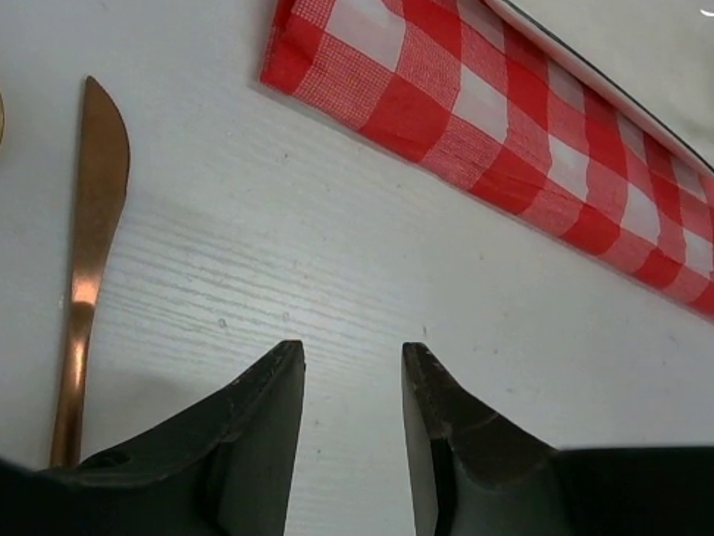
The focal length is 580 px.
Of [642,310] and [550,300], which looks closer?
[550,300]

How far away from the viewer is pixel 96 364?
6.93 inches

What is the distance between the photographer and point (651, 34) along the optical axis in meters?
0.344

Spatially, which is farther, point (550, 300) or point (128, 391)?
point (550, 300)

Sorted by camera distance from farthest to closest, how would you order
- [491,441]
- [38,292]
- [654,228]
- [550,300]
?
1. [654,228]
2. [550,300]
3. [38,292]
4. [491,441]

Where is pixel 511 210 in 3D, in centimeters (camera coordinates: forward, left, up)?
(28.1, -7.7, 2.8)

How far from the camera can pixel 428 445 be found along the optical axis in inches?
3.69

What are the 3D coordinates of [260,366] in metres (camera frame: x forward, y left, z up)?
(0.123, 0.020, -0.021)

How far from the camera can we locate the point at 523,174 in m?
0.269

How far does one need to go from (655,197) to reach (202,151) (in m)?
0.264

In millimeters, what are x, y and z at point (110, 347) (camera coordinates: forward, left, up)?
(179, 76, -25)

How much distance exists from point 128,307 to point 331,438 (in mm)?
87

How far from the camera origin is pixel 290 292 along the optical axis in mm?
215

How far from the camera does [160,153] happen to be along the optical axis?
0.197 metres

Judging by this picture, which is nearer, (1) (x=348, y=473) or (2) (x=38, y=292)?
(2) (x=38, y=292)

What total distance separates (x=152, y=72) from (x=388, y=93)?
0.286 ft

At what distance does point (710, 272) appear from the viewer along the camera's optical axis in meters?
0.352

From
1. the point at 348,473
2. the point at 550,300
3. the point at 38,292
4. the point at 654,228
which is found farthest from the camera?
the point at 654,228

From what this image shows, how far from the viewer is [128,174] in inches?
7.48

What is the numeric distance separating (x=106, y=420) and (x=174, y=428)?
0.101 m

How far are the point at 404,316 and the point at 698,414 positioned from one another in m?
0.246

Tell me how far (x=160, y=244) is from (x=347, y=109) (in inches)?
3.52

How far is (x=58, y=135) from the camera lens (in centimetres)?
18.1
